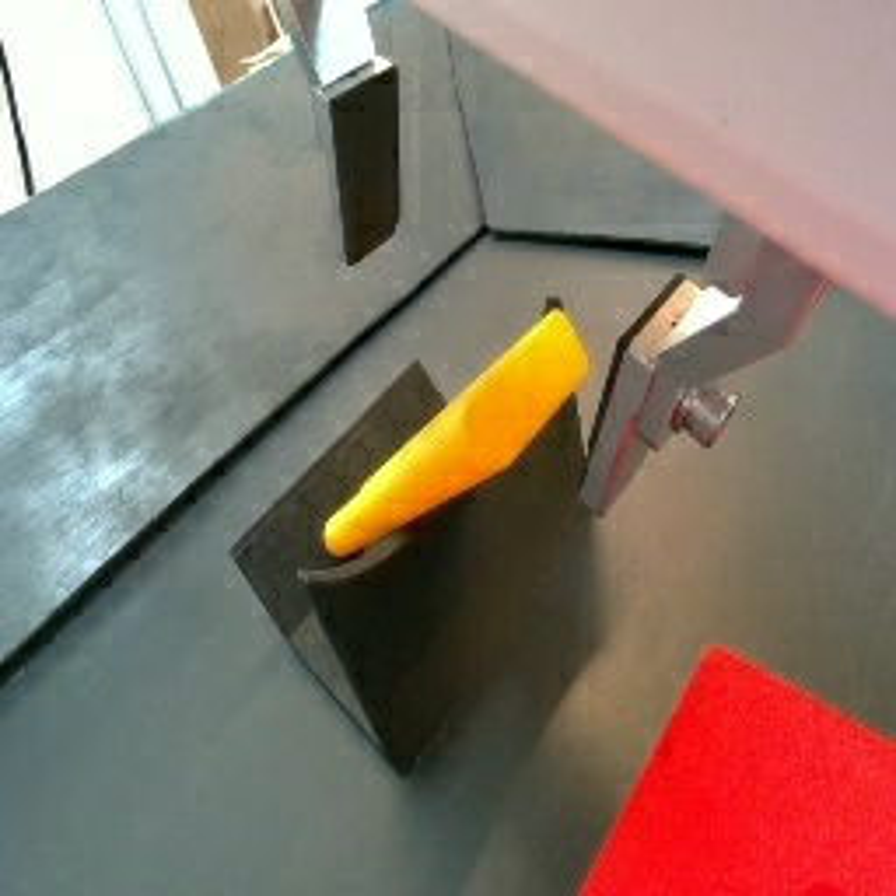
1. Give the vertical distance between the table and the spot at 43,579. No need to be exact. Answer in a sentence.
It's 0.02 m up.
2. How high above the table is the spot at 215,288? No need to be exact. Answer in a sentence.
It's 0.07 m up.
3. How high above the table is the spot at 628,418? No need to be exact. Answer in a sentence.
It's 0.10 m up.
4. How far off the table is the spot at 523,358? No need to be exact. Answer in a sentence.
It's 0.10 m up.
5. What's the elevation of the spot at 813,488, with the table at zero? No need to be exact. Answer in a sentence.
Its height is 0.00 m.
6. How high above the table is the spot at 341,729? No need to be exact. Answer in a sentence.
Its height is 0.00 m.
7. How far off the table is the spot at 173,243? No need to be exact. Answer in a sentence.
Its height is 0.10 m.
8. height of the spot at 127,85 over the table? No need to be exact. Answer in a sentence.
It's 0.17 m up.
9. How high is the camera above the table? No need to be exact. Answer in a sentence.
The camera is at 0.17 m.
